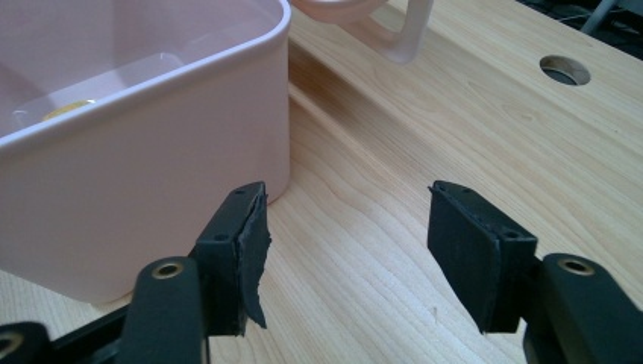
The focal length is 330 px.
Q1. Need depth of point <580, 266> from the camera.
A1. It's 65 mm away.

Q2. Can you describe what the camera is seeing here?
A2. A black two-fingered gripper is open above a light wood-grain tabletop. A pale pink container stands on the left, with part of another pink item behind it at the top. There is also a round hole in the tabletop toward the upper right.

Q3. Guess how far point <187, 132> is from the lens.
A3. That's 138 mm.

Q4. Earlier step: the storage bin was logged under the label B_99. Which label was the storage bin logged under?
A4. B_99

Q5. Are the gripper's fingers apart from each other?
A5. Yes, there is an open gap between them.

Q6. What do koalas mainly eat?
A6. Koalas mainly eat eucalyptus leaves.

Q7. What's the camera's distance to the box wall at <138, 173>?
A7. Close to 136 mm.

